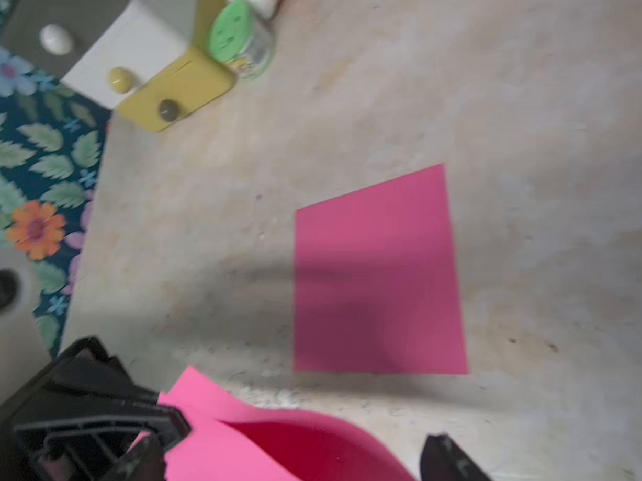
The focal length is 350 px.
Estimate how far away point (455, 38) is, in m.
0.28
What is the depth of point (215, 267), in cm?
41.6
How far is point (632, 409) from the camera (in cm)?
17.7
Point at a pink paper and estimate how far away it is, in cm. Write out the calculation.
Pixel: (378, 296)
Opposite edges: (361, 190), (381, 372)
Span in the image = √((381 - 361)² + (372 - 190)²) = 183 px
Physical span ≈ 14.1 cm
Depth = focal length · physical span / span in the image = 350 · 14.1 / 183 = 27.0 cm
